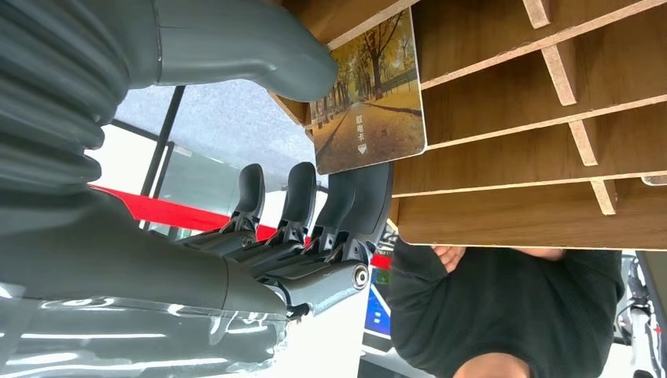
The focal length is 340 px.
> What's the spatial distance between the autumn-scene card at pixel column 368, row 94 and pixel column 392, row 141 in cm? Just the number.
1.8
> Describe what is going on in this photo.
A dark robotic hand is reaching toward a card that sits against a slotted wooden structure. A person in a black top is in the background, and the view appears to be turned upside down.
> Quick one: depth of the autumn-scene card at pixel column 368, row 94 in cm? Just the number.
11.0
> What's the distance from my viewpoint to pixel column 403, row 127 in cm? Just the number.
10.2
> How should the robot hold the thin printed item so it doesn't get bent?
Gently, by its edges
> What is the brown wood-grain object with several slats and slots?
A wooden rack
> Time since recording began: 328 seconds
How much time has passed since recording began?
328 seconds have passed since recording began.
